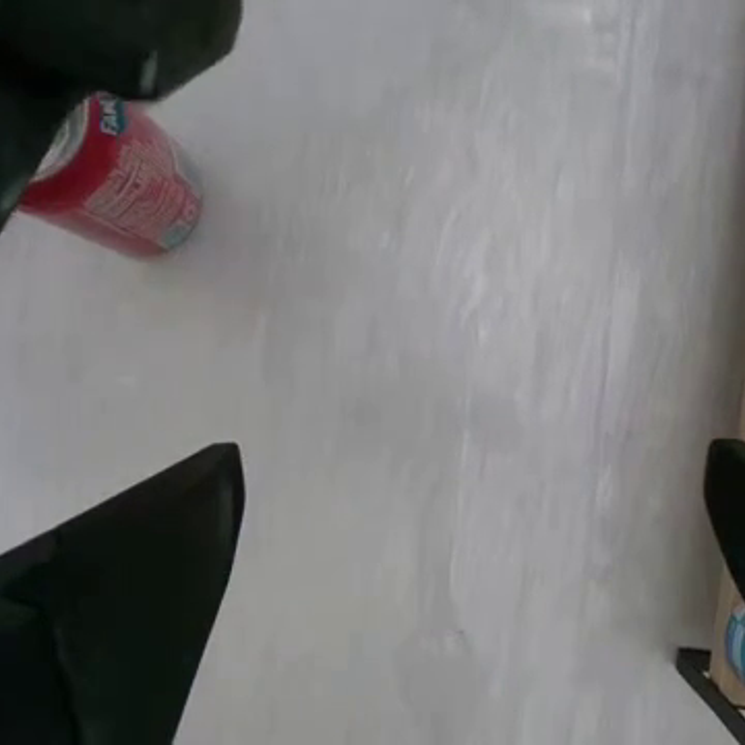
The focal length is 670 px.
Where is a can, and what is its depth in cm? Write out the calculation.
Location: (129, 183)
Opposite edges: (98, 240), (146, 117)
Size in the image = √((146 − 98)² + (240 − 117)²) = 132 px
Physical size ≈ 5.7 cm
Depth = focal length × physical size ÷ size in the image = 670 × 5.7 ÷ 132 = 28.9 cm
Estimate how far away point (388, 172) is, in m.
0.365
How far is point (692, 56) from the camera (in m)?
0.366
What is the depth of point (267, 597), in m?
0.359
